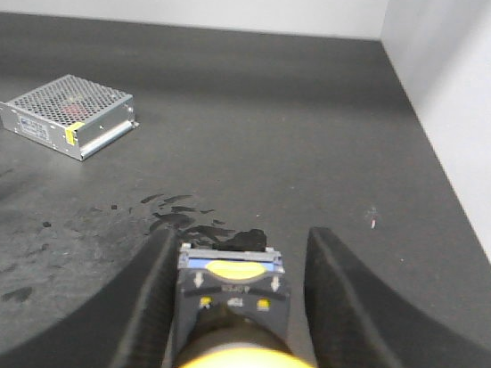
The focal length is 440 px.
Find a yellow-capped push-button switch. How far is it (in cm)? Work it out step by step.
Position in the image: (233, 270)
Endpoints: (207, 268), (264, 271)
Apparent span = sqrt((264 - 207)^2 + (271 - 268)^2) = 57 px
Physical span ≈ 1.4 cm
Distance = focal length * physical span / apparent span = 440 * 1.4 / 57 = 10.8 cm
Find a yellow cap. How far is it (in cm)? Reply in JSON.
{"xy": [253, 363], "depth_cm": 7.1}
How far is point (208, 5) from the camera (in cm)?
86.2
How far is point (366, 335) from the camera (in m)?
0.071
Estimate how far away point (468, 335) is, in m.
0.335
